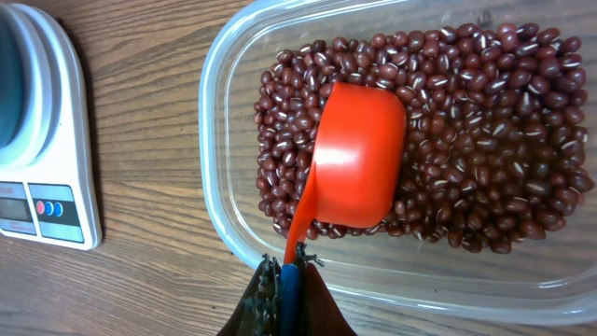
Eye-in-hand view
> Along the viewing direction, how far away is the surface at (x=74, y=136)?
253 mm.
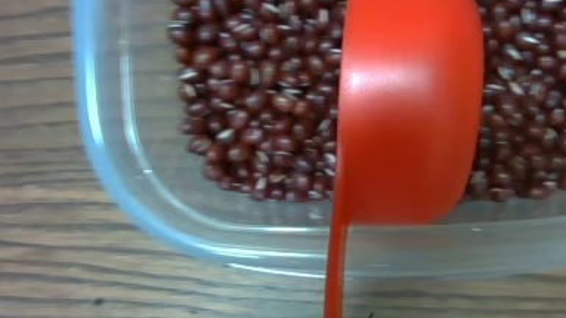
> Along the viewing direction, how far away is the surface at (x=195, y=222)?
190 mm.
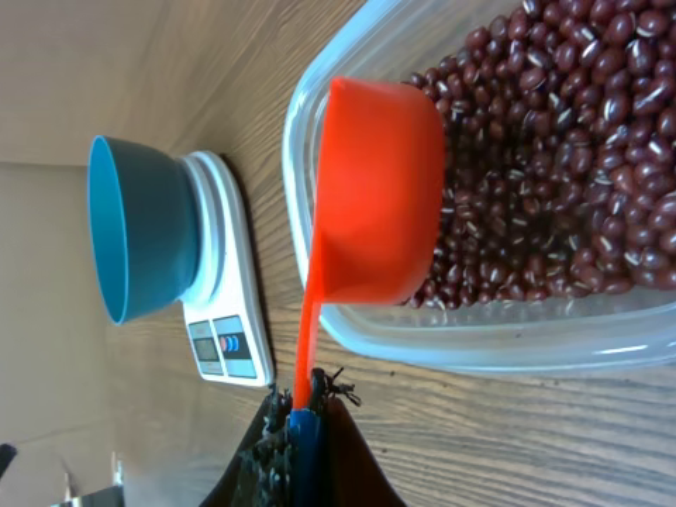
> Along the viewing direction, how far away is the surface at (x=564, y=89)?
133 mm.
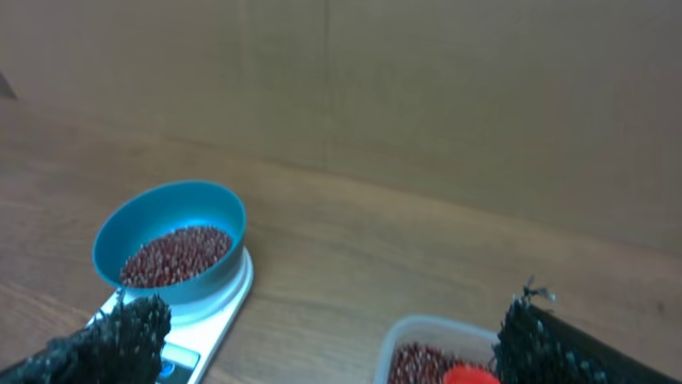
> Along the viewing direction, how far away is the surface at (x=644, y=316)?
446 mm.
